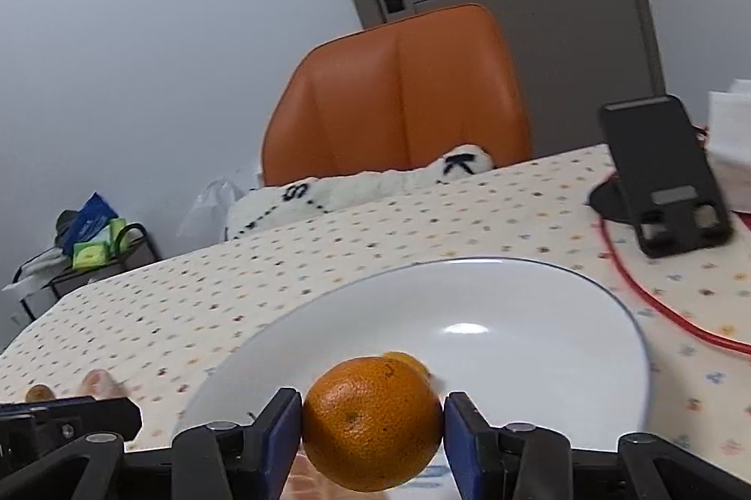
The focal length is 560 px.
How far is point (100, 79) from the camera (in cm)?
172.5
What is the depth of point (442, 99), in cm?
78.0
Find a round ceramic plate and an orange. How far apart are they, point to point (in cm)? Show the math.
Round ceramic plate: at (543, 347), depth: about 24.7 cm
Orange: at (373, 414), depth: about 12.8 cm
Gap in the image plane: about 7.7 cm
Depth gap = 24.7 - 12.8 = 11.9 cm
Distance = sqrt(gap in the image plane^2 + depth gap^2) = sqrt(7.7^2 + 11.9^2) = 14.2 cm
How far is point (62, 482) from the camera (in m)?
0.075
